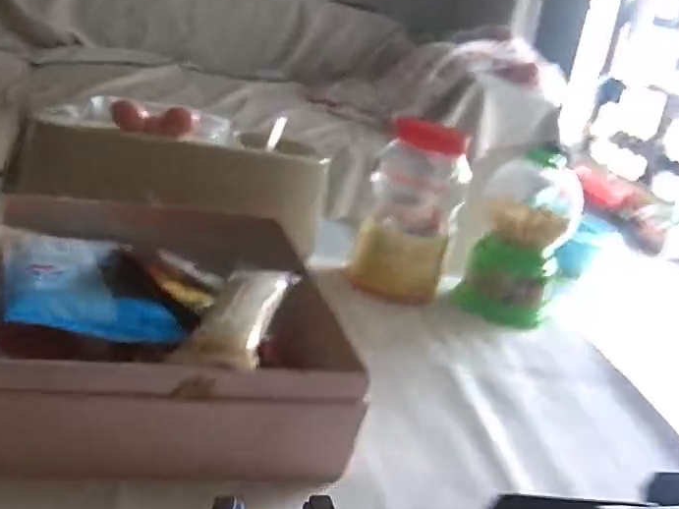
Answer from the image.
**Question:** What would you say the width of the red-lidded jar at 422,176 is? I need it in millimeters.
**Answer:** 70

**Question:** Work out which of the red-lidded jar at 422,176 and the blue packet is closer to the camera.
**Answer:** blue packet

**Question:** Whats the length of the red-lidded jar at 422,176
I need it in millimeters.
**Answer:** 151

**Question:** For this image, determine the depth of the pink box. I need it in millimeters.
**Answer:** 325

